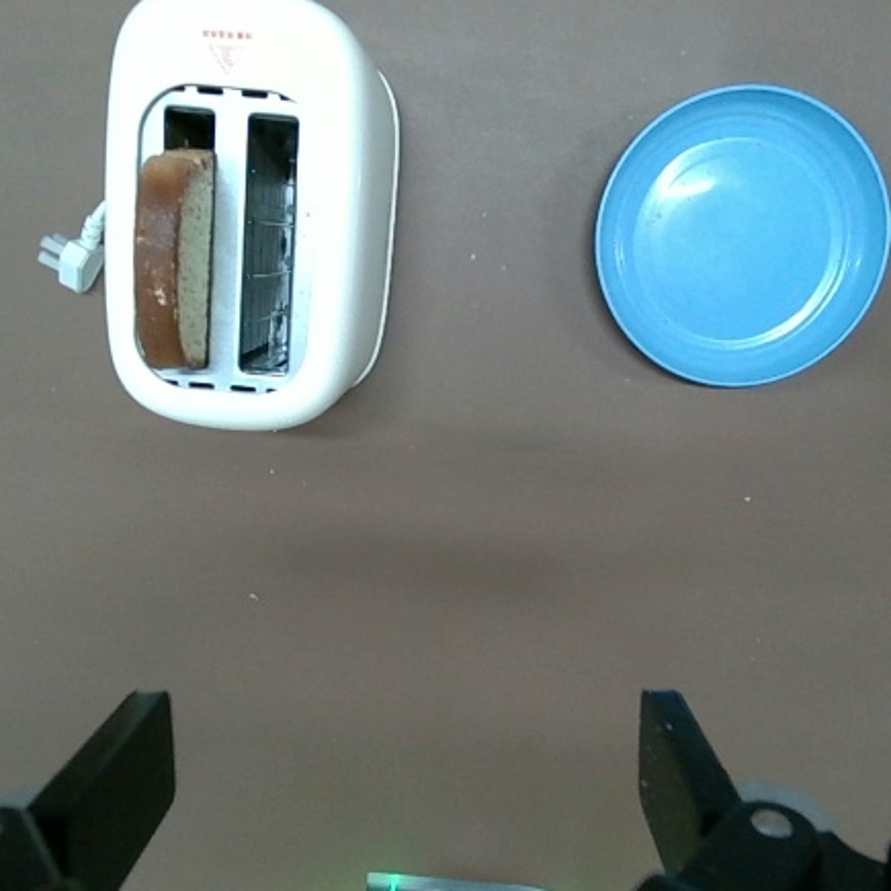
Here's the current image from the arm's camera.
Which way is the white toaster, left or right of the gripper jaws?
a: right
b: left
b: left

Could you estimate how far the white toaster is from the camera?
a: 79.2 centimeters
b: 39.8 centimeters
b: 39.8 centimeters

